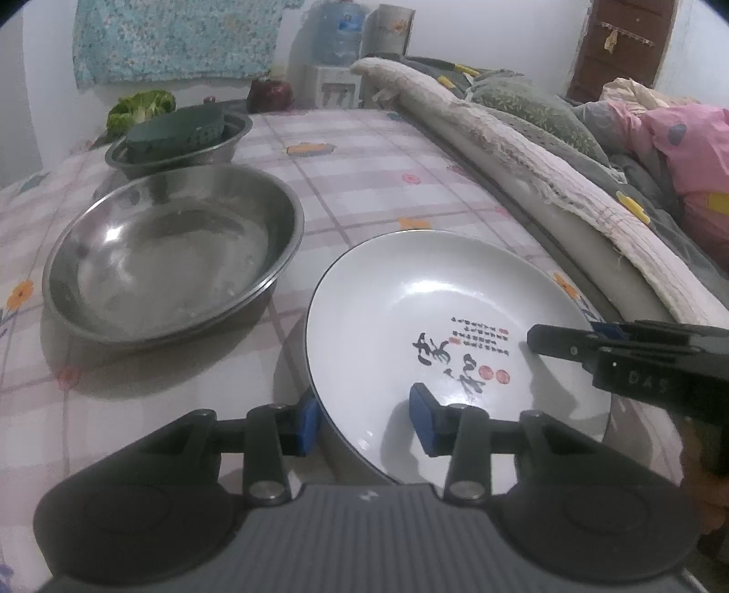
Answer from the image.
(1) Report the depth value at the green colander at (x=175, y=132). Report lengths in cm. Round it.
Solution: Along the camera's viewing axis, the green colander at (x=175, y=132) is 27 centimetres out.
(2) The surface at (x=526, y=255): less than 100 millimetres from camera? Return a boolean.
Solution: false
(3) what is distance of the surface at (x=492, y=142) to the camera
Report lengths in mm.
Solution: The surface at (x=492, y=142) has a depth from the camera of 408 millimetres.
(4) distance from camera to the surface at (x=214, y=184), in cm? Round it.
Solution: In camera coordinates, the surface at (x=214, y=184) has a depth of 26 centimetres.
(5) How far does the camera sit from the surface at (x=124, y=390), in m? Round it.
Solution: The surface at (x=124, y=390) has a depth from the camera of 0.15 metres.
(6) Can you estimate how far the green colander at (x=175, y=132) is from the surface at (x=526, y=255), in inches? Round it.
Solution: Measured in 3D, the distance from the surface at (x=526, y=255) to the green colander at (x=175, y=132) is 14 inches.
